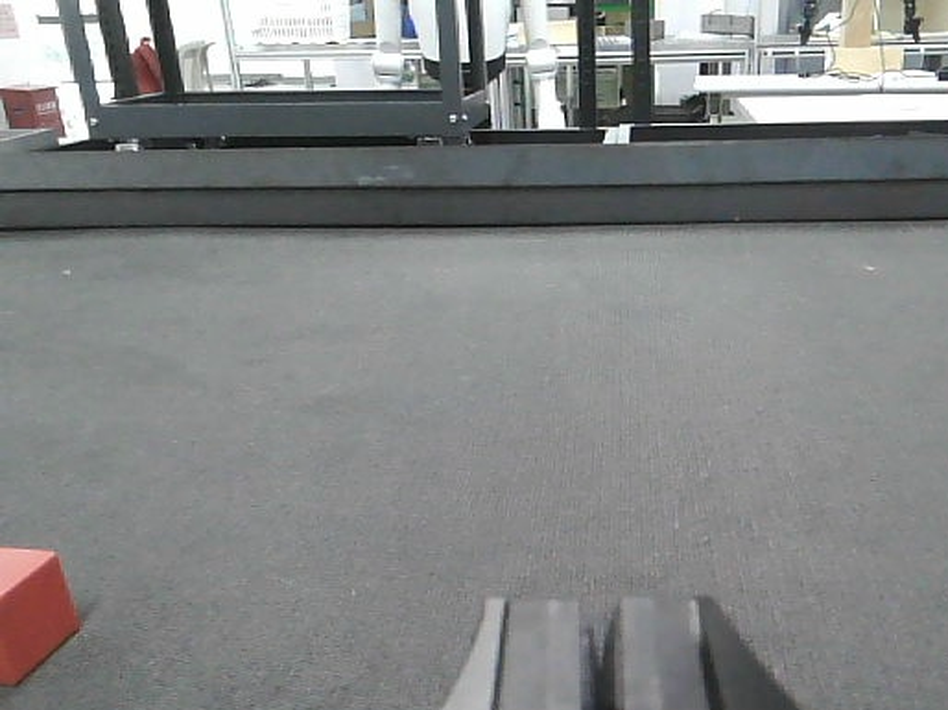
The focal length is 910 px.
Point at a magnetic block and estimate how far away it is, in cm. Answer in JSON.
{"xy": [39, 616], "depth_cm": 33.6}
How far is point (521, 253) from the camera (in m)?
0.85
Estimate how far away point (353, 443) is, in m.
0.50
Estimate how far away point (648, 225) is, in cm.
93.1
